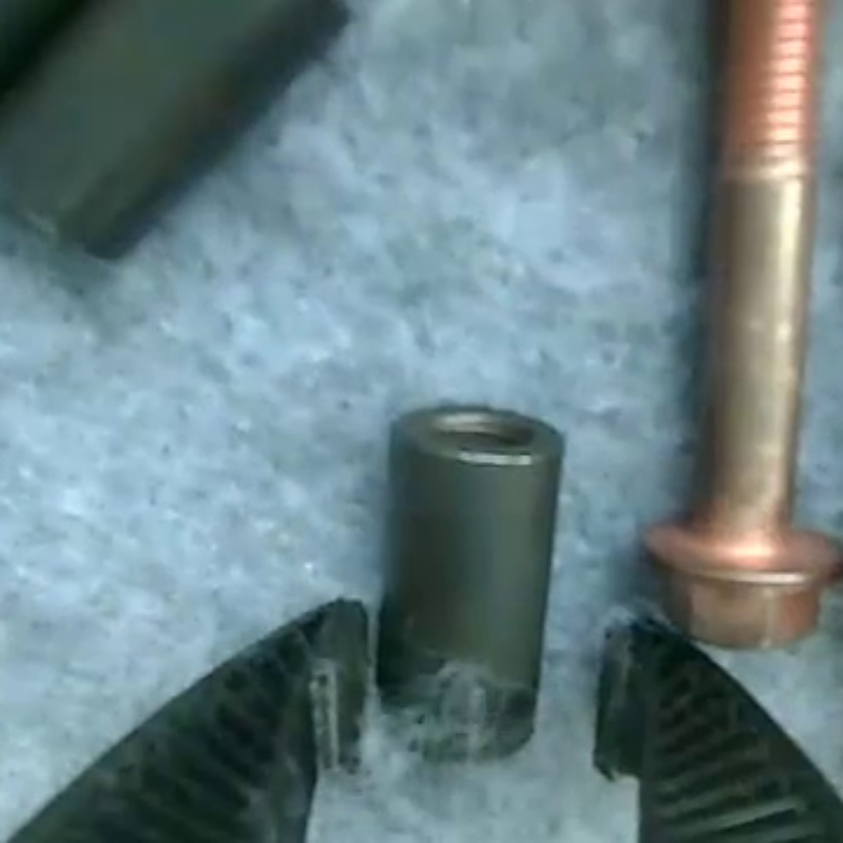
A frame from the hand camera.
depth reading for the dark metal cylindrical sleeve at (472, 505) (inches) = 4
